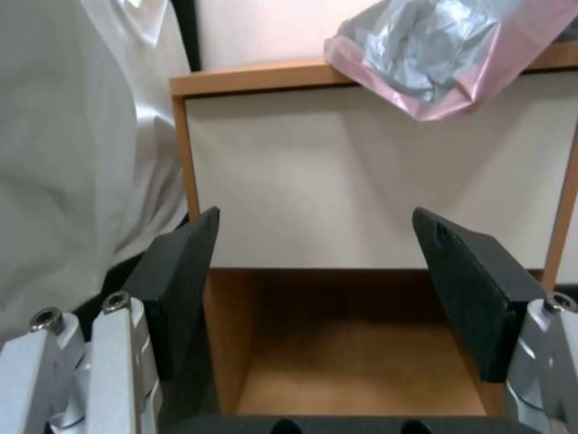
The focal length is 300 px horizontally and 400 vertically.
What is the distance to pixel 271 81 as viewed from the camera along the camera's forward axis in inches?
10.28

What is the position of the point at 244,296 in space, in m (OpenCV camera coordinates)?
(-0.071, 0.097, 0.478)

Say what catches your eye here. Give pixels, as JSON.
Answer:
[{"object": "garbage bag", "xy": [433, 54]}]

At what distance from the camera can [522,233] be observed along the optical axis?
0.929 ft

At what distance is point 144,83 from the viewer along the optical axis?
0.359m

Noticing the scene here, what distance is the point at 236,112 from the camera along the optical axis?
0.288 meters

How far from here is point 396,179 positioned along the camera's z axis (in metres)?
0.285

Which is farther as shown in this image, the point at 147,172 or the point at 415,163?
the point at 147,172

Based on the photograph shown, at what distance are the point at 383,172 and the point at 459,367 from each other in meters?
0.343

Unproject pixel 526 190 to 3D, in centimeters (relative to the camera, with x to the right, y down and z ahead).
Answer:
(21.9, -1.7, 27.1)

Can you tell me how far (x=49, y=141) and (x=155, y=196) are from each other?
22.2cm

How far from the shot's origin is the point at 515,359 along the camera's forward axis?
3.31 inches

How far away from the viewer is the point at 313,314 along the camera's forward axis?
594 mm

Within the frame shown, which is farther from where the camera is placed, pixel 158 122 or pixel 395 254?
pixel 158 122

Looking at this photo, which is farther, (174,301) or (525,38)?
(525,38)

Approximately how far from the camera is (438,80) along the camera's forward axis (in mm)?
184

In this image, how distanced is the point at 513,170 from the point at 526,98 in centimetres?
4.8

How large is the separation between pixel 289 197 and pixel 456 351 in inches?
15.40
